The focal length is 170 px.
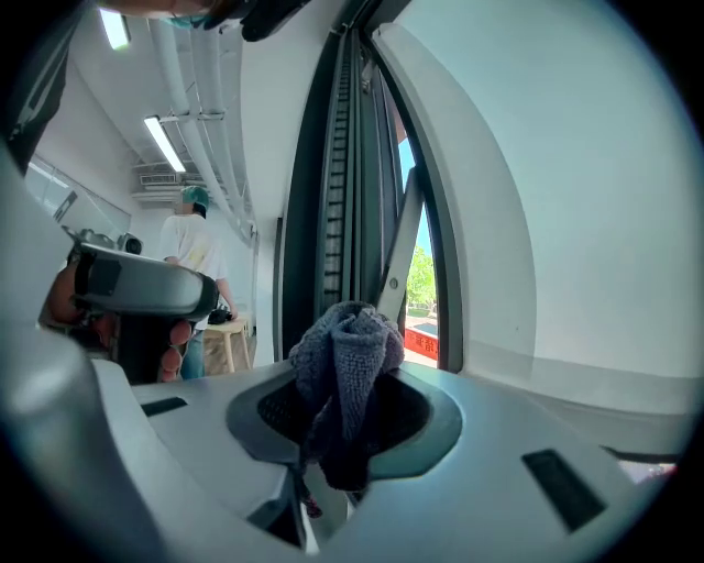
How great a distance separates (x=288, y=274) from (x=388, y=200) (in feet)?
0.532

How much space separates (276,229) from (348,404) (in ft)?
7.674

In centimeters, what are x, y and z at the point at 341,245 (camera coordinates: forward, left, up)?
(13.5, 0.7, 2.5)

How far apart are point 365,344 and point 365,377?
0.016 metres

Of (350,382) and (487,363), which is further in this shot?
(487,363)

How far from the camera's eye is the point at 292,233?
0.495ft

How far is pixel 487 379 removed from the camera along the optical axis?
0.523ft

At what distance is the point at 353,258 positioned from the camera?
138mm

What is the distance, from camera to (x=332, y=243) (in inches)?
5.27

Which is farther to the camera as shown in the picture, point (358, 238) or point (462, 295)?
point (462, 295)

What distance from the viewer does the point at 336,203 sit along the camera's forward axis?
0.135 meters

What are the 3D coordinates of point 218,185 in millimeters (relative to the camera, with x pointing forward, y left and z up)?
(1331, 1375, 952)

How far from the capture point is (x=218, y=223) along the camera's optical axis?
9.774 feet

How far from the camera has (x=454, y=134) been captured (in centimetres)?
16.4

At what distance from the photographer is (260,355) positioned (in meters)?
2.518

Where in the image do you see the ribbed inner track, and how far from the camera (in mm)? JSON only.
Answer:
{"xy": [340, 164], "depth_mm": 138}

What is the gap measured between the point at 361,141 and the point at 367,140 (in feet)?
0.037

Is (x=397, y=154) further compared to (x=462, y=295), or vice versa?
(x=397, y=154)
